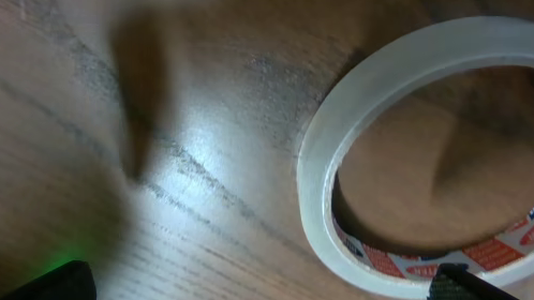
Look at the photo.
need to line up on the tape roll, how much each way I'd say 5.0cm to the right and 6.1cm up.
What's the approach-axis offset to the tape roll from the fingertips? About 1.5cm along the axis.
